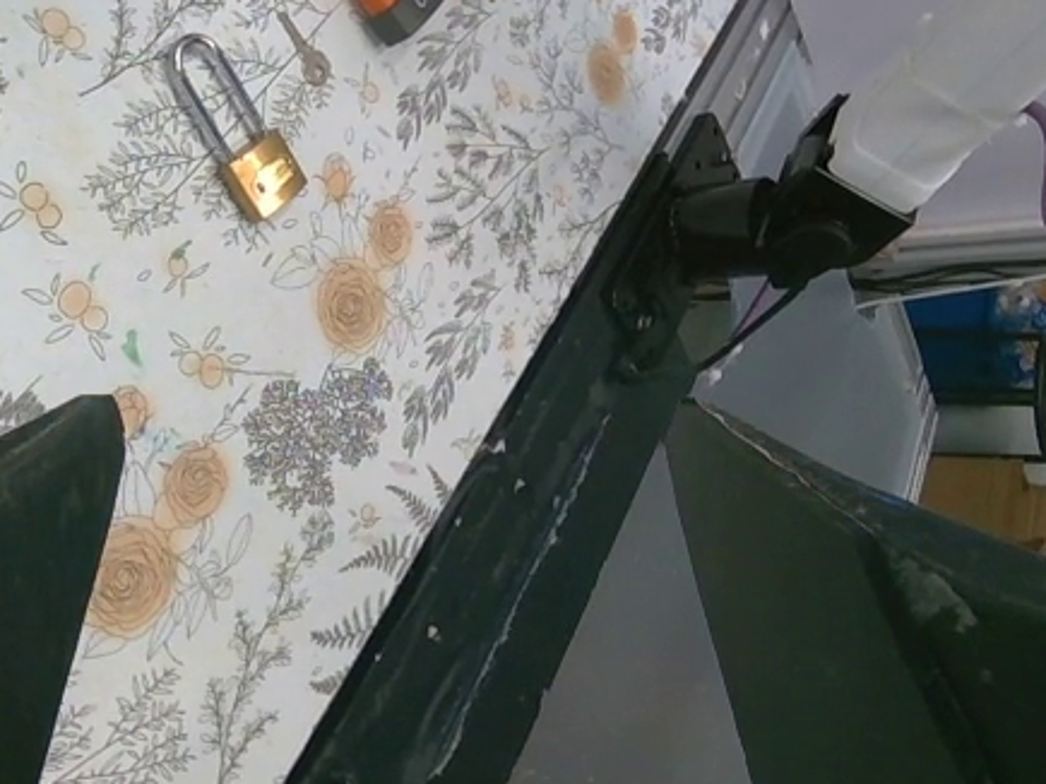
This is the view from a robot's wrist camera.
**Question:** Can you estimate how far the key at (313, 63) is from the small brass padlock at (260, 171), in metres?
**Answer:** approx. 0.066 m

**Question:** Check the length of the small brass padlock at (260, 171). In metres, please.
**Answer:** approx. 0.074 m

